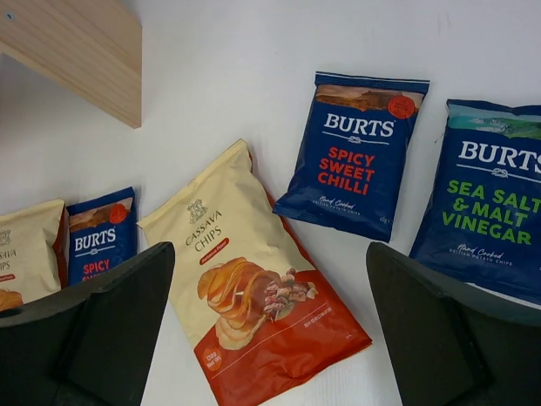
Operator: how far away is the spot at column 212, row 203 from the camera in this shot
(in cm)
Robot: 42.5 cm.
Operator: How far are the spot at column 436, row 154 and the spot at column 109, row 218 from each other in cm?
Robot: 44.1 cm.
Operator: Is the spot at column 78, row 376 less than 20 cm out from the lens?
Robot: Yes.
